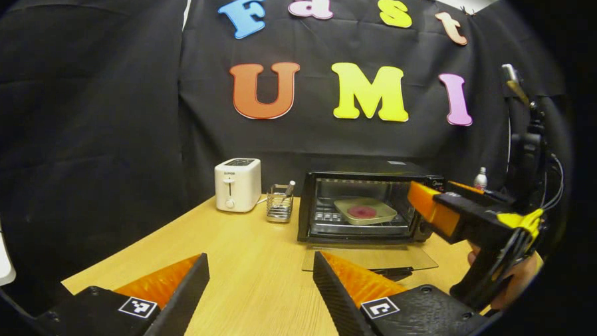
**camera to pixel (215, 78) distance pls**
~83.8 centimeters

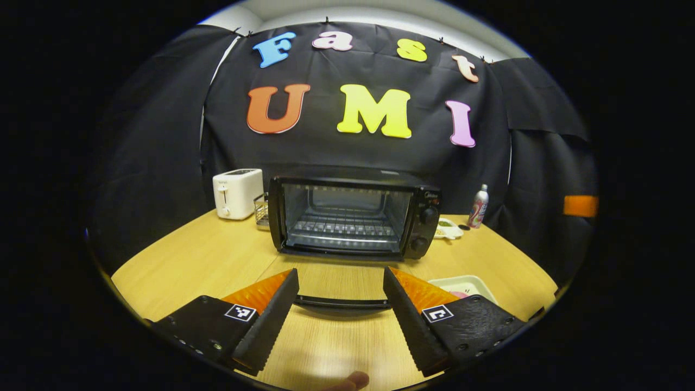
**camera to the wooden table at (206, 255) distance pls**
~28.2 centimeters

